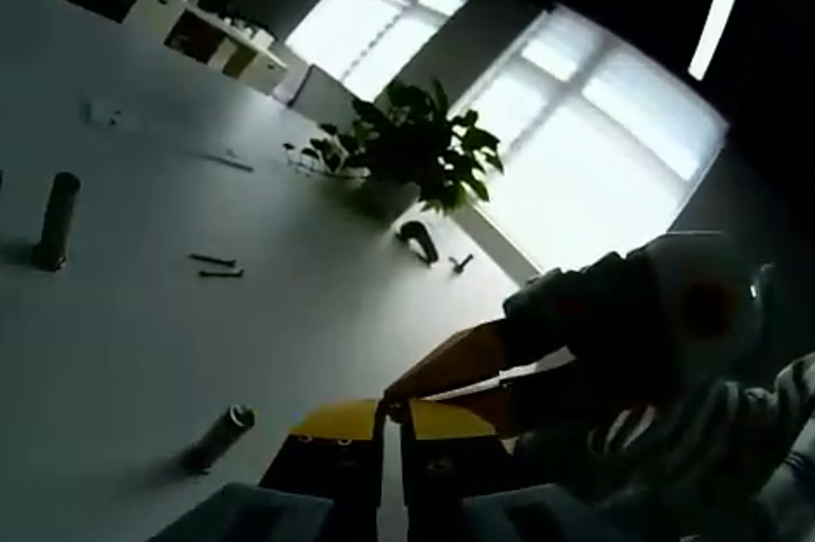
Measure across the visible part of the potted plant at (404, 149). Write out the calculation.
Physical size ≈ 37.9 cm
Endpoints: (354, 108), (467, 200)
Apparent size = sqrt((467 - 354)^2 + (200 - 108)^2) = 146 px
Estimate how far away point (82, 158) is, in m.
0.263
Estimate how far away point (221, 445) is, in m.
0.149
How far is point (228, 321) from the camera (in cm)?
27.7
